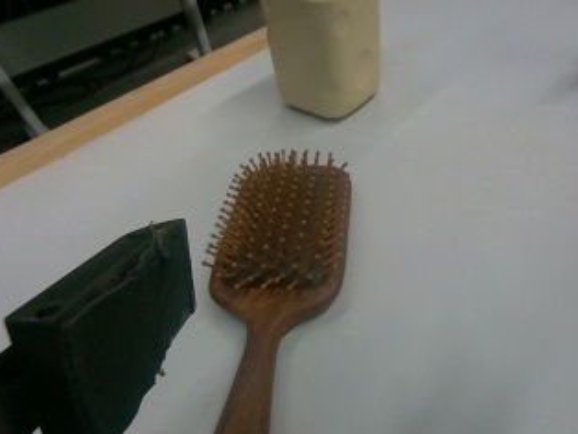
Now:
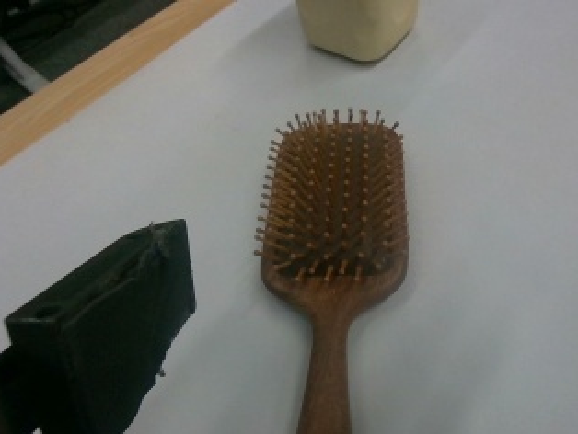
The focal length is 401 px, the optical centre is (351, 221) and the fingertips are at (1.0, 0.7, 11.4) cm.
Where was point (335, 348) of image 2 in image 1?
[265, 350]
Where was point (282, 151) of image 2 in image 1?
[241, 181]
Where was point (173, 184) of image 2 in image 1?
[144, 209]
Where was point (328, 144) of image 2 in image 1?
[280, 175]
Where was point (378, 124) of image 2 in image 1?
[327, 162]
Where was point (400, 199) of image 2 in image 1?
[339, 222]
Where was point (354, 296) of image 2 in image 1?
[289, 306]
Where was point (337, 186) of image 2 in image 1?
[282, 208]
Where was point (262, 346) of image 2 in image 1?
[200, 351]
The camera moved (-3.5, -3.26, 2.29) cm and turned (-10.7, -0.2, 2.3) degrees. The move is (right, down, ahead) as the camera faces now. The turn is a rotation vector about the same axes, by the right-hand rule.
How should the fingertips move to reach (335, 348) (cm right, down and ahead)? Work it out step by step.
Same point in image 1: (265, 350)
Lens distortion: small
Corrected for the turn = (265, 350) rotated by (10.7, 0.2, -2.3) degrees = (274, 274)
Disparity in y = 274 - 348 = -74 px
Pixels from centre = 274 - 221 = 53 px
Depth = (focal length * move down - pixels from centre * move ahead) / disparity = (401 * (-3.26) - 53 * 2.29) / (-74) = (-1307.26 - 121.37) / (-74) = -1428.63 / (-74) = 19.3 cm
Right of the camera = (x - centre x) * depth / focal length = (335 - 351) * 19.3 / 401 = -0.8 cm
Down from the camera = (y - centre y) * depth / focal length = (348 - 221) * 19.3 / 401 = 6.1 cm
From the fingertips = (right, down, depth) - fingertips = (-0.8, 6.1, 19.3) - (1.0, 0.7, 11.4) = (-1.8, 5.4, 7.9) cm
Is that point where the fingertips would close? no
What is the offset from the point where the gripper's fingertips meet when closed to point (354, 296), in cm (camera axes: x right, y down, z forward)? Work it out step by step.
Same point in image 1: (289, 306)
Lens distortion: small
Corrected for the turn = (289, 306) rotated by (10.7, 0.2, -2.3) degrees = (294, 232)
Disparity in y = 232 - 296 = -64 px
Pixels from centre = 232 - 221 = 11 px
Depth = (focal length * move down - pixels from centre * move ahead) / disparity = (401 * (-3.26) - 11 * 2.29) / (-64) = (-1307.26 - 25.19) / (-64) = -1332.45 / (-64) = 20.8 cm
Right of the camera = (x - centre x) * depth / focal length = (354 - 351) * 20.8 / 401 = 0.2 cm
Down from the camera = (y - centre y) * depth / focal length = (296 - 221) * 20.8 / 401 = 3.9 cm
From the fingertips = (right, down, depth) - fingertips = (0.2, 3.9, 20.8) - (1.0, 0.7, 11.4) = (-0.8, 3.2, 9.4) cm
Is that point where the fingertips would close? no
